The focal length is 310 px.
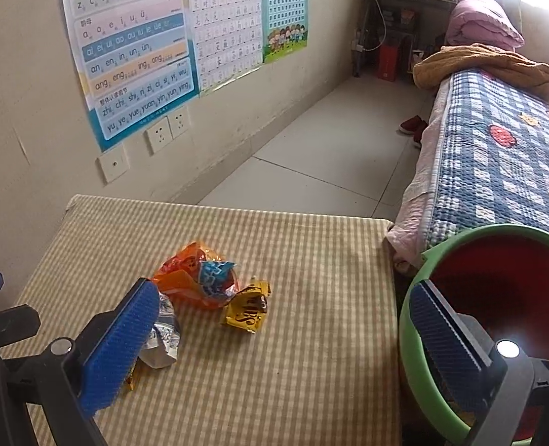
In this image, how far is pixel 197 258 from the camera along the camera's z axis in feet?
1.159

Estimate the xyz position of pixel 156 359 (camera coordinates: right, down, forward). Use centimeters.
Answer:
(-12.9, 15.2, 30.3)

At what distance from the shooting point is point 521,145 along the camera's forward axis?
21.76 inches

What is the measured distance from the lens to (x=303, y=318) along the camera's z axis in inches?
14.06

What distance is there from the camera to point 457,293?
0.355 meters

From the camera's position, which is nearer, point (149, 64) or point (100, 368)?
point (100, 368)

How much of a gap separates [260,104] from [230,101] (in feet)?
0.718

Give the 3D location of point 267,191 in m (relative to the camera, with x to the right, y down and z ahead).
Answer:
(-0.029, -0.122, 1.212)

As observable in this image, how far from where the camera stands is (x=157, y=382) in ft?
0.982

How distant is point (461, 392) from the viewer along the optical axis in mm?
67

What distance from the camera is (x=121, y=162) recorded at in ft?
2.637

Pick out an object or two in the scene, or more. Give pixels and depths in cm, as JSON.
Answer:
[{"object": "wrappers", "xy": [202, 276], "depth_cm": 34.2}, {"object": "bin", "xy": [511, 301], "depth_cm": 32.4}]

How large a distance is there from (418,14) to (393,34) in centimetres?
28.6

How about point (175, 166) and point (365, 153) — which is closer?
point (175, 166)

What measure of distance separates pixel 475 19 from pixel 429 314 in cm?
203.4

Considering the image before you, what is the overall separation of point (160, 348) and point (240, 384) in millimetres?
93

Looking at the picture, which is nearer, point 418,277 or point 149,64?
point 418,277

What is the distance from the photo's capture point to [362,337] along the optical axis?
333mm
